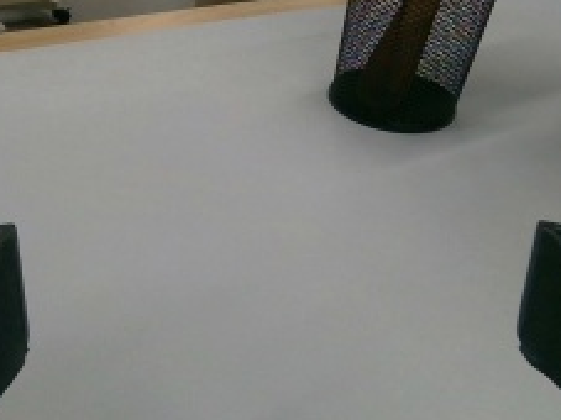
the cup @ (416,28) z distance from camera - 30.4 cm.
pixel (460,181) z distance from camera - 30.4 cm.
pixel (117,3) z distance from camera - 183.1 cm.
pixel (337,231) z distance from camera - 25.8 cm.
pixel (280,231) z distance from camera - 25.3 cm.
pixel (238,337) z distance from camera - 20.0 cm.
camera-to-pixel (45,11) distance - 189.6 cm.
